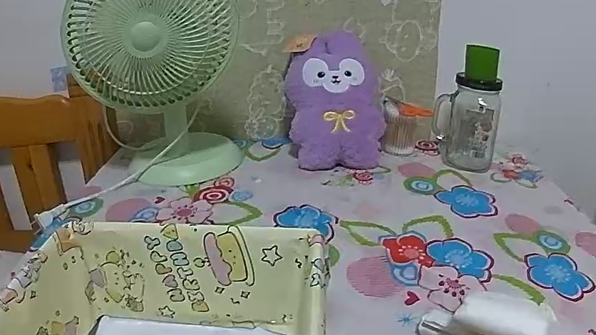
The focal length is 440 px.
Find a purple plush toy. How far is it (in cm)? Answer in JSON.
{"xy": [331, 83], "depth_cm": 61.3}
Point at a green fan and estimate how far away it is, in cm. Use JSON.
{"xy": [149, 25], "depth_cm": 44.2}
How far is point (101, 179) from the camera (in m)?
0.608
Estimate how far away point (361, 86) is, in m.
0.621
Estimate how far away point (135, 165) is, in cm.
61.9
